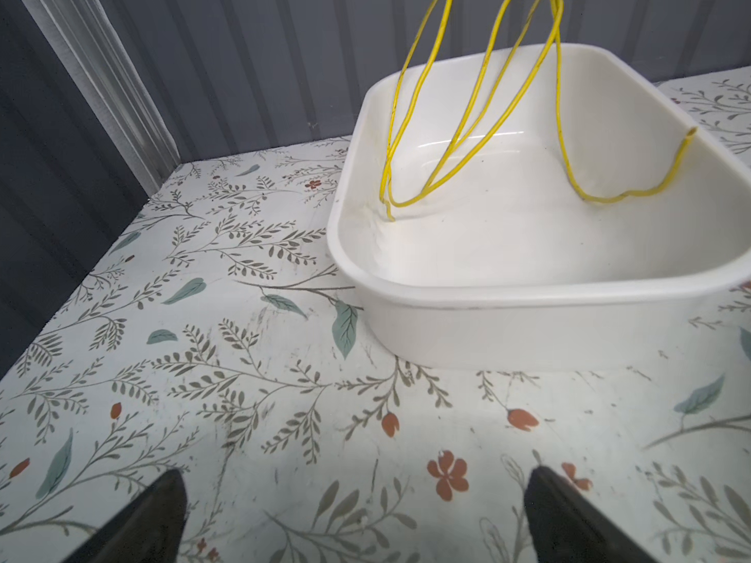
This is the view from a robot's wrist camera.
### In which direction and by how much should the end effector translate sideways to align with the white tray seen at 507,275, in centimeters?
That's 9.0 cm to the right.

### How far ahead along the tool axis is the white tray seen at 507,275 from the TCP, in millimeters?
The white tray seen at 507,275 is 120 mm ahead.

